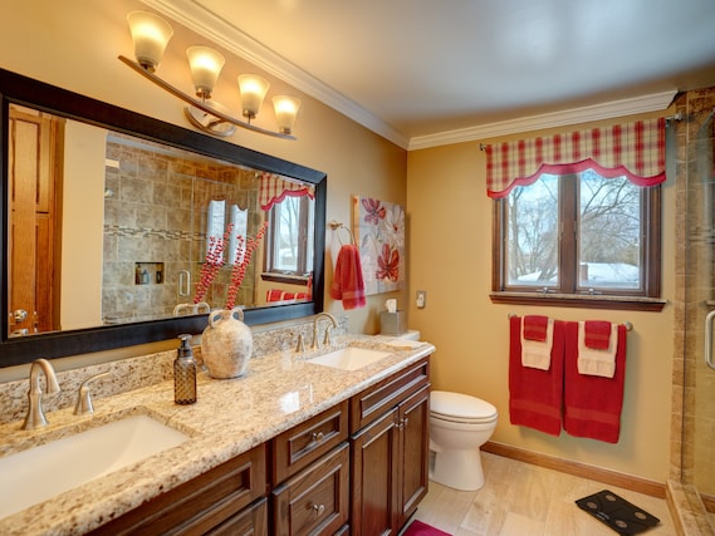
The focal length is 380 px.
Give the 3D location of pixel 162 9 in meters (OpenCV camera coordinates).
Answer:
(-0.72, -0.96, 1.41)

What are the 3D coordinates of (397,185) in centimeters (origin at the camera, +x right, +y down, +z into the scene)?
(31, -65, 299)

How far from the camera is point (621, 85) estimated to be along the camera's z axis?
2.16m

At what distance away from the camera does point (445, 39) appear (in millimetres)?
1719

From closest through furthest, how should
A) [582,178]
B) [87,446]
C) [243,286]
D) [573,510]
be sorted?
[87,446] → [243,286] → [573,510] → [582,178]

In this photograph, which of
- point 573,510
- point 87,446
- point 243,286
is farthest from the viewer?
point 573,510

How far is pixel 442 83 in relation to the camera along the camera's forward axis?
2.14 m

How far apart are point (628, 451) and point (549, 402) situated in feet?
1.65

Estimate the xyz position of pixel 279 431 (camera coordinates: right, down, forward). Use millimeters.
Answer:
(-218, 457, 1067)

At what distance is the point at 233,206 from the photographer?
65.5 inches

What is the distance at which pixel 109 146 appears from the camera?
126cm

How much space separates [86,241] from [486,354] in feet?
8.26

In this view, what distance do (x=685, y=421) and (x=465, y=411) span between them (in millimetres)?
1235

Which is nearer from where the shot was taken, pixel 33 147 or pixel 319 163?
pixel 33 147

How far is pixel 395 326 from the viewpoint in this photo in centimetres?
267

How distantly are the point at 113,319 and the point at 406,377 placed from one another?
127cm

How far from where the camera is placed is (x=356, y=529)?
1.46m

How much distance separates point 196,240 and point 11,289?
587 mm

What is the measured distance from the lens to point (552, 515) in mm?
2093

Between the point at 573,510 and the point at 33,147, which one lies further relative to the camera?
the point at 573,510

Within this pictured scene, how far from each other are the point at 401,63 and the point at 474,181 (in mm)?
1196

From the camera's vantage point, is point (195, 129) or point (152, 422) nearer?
point (152, 422)

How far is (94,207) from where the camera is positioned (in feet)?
4.00
